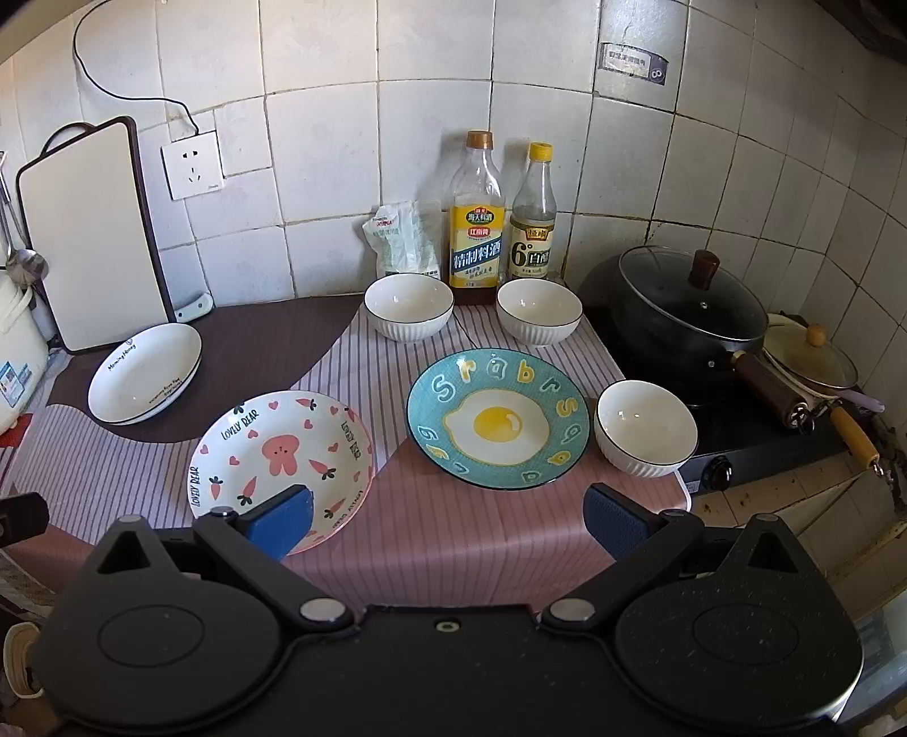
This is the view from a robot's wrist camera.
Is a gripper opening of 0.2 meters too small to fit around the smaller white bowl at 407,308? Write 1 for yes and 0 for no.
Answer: 0
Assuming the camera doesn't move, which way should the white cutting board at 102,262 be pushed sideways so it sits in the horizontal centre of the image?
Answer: Right.
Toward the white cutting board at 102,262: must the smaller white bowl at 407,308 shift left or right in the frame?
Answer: Left.
